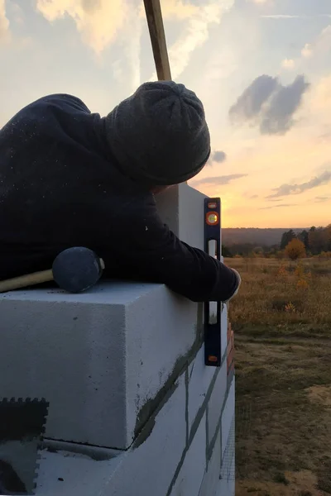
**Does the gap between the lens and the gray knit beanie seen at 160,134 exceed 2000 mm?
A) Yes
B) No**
B

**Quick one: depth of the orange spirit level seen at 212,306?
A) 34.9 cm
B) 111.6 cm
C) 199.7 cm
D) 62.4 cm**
C

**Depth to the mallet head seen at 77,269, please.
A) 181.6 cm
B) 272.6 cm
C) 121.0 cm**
C

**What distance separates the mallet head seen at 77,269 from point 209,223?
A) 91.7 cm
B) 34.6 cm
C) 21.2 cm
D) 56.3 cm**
A

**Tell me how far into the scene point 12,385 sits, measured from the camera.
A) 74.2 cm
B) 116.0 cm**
B

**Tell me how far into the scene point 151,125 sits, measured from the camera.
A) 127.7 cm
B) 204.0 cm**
A

